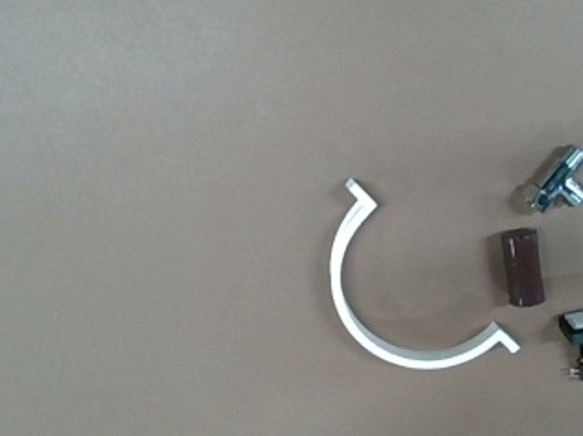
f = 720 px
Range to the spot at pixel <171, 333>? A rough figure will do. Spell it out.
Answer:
sixty-one centimetres
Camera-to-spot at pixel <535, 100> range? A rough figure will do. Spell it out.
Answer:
fifty-seven centimetres
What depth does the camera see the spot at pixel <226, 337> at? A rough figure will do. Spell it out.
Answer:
sixty-one centimetres
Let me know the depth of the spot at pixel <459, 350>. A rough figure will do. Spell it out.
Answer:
fifty-nine centimetres
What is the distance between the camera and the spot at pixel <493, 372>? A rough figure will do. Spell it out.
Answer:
sixty-one centimetres
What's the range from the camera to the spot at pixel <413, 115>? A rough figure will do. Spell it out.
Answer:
fifty-seven centimetres
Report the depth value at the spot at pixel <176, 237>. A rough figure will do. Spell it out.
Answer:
sixty centimetres
